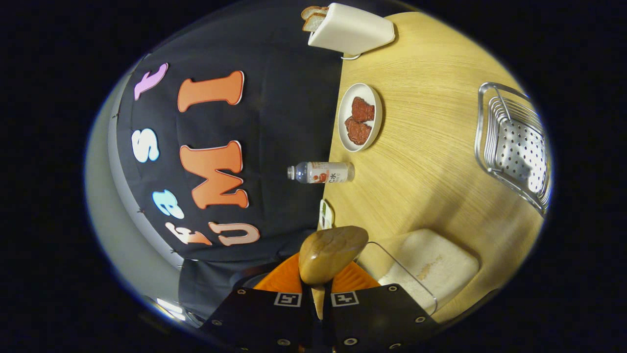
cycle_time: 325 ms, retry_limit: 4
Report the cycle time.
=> 325 ms
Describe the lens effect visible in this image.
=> Strong fisheye distortion with black corners
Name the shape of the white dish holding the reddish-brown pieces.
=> Oval
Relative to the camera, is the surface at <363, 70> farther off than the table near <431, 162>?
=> yes
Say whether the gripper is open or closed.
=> The gripper is closed around the handle of a brownish object.
